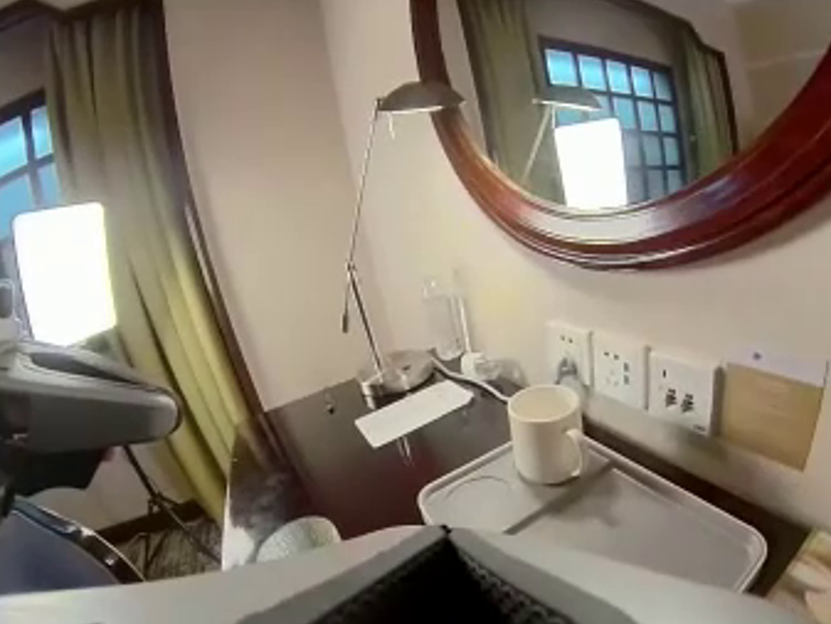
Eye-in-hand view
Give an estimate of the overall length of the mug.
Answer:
approx. 4.6 inches
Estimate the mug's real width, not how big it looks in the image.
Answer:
approx. 3.1 inches
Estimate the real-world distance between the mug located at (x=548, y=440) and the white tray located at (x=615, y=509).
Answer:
approx. 4.1 inches
